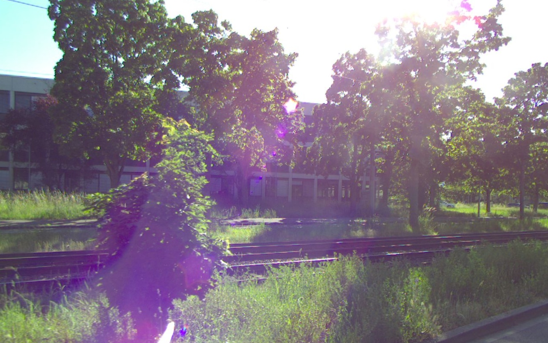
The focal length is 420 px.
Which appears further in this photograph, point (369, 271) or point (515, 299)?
point (369, 271)

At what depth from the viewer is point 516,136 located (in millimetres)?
29477

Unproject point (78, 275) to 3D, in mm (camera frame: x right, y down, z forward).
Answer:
(-3696, 1875, 7616)

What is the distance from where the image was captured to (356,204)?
40358 mm

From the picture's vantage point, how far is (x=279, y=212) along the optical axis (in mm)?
32842

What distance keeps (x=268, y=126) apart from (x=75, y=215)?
13.1 metres

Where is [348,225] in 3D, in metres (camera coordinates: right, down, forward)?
(3.32, 2.36, 19.07)

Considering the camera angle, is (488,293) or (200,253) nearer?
(200,253)

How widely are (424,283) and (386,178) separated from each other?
45465mm

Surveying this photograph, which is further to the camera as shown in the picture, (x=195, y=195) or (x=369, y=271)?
(x=369, y=271)

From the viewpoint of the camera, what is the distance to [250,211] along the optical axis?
31256 mm

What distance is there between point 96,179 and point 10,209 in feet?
86.0

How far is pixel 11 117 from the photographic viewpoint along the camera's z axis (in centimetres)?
3803

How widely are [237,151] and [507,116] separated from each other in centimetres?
1851

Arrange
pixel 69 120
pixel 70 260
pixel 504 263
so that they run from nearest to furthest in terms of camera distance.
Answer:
pixel 504 263 → pixel 70 260 → pixel 69 120

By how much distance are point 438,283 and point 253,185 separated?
4761cm

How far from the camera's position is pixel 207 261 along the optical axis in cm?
362

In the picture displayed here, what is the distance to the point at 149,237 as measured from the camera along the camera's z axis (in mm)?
3478

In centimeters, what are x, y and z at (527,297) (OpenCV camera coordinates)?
(367, 177, 630)

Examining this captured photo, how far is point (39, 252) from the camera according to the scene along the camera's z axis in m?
10.5

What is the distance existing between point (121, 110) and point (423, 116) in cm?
1488

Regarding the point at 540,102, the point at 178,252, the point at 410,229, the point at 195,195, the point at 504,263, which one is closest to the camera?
the point at 178,252

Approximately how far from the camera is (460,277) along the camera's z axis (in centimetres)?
616
